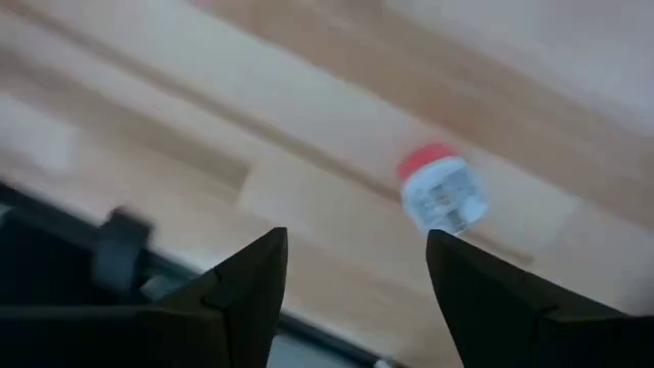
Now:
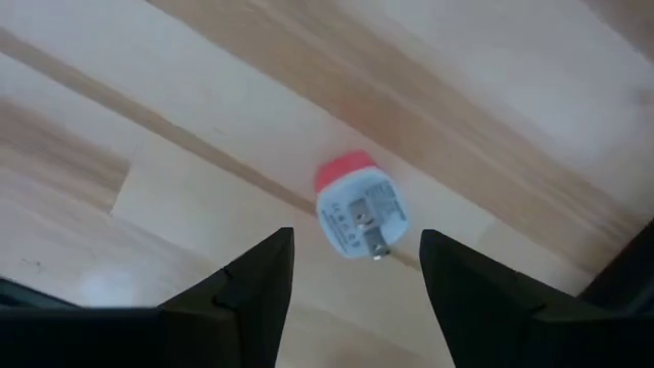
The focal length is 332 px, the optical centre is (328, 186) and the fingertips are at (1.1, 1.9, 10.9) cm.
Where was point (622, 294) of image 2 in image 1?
out of view
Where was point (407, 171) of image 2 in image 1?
[484, 158]
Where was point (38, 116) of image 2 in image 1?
[188, 134]
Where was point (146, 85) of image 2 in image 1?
[261, 104]
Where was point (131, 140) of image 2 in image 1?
[250, 149]
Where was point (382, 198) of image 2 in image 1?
[460, 184]
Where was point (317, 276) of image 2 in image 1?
[403, 255]
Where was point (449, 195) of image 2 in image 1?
[527, 179]
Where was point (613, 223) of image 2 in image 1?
out of view
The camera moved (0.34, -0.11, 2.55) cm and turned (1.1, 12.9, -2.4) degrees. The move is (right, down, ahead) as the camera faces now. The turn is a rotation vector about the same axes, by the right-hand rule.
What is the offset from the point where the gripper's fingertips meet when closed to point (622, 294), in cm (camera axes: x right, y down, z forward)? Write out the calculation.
Same point in image 1: out of view, so can't triangulate
Depth ≈ 16.8 cm
Right of the camera ≈ 15.1 cm
Down from the camera ≈ 5.5 cm
Offset = (right, down, depth) - fingertips = (15.1, 5.5, 16.8) - (1.1, 1.9, 10.9) = (14.0, 3.6, 5.9) cm
Would the fingertips close on that exact spot? no
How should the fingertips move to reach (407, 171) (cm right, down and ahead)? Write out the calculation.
Same point in image 1: (484, 158)
Lens distortion: small
Corrected for the turn = (484, 158) rotated by (-1.1, -12.9, 2.4) degrees = (401, 171)
Disparity in x = 401 - 407 = -6 px, too small to triangulate
Depth ≈ 14.4 cm
Right of the camera = (x - centre x) · depth / focal length = (407 - 328) · 14.4 / 332 = 3.4 cm
Down from the camera = (y - centre y) · depth / focal length = (171 - 186) · 14.4 / 332 = -0.7 cm
Offset = (right, down, depth) - fingertips = (3.4, -0.7, 14.4) - (1.1, 1.9, 10.9) = (2.3, -2.6, 3.5) cm
Would the fingertips close on that exact spot? no
